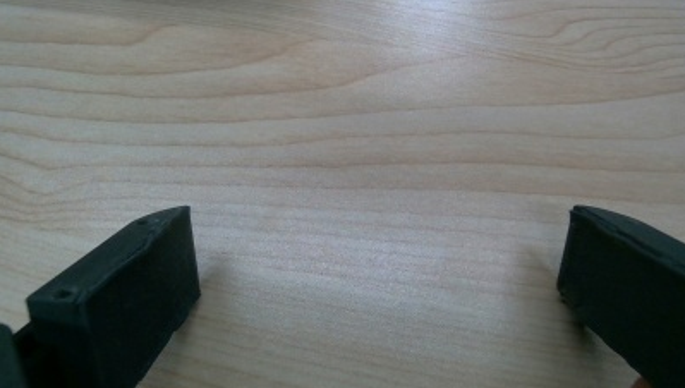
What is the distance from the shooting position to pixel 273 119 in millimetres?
121

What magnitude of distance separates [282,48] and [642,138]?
0.12 m

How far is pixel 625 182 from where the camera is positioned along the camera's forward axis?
10.9cm

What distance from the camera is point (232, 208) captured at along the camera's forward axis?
0.11 meters

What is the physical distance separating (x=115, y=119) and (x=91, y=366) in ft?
0.30

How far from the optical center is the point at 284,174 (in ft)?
0.37

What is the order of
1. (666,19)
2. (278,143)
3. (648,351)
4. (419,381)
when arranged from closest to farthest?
(648,351), (419,381), (278,143), (666,19)

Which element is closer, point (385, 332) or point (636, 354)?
point (636, 354)

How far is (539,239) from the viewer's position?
0.10m

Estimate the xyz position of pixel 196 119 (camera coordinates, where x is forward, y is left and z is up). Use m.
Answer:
(0.122, 0.047, 0.024)

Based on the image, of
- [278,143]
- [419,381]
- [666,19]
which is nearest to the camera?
[419,381]

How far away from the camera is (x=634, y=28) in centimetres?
13.7

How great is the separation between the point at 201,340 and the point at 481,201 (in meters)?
0.08

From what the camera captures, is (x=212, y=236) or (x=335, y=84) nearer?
(x=212, y=236)

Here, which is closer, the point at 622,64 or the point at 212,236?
the point at 212,236

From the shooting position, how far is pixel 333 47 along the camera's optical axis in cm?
13.5

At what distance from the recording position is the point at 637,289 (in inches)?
2.53

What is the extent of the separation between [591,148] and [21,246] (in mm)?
169

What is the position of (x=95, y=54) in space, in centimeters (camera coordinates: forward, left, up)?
(13.6, 9.0, 5.1)

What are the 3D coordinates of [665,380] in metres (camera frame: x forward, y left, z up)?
(0.060, -0.053, -0.031)

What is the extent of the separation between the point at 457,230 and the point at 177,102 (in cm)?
9.8

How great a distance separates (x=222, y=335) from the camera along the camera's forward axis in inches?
3.63

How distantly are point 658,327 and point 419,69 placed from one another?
0.322 ft
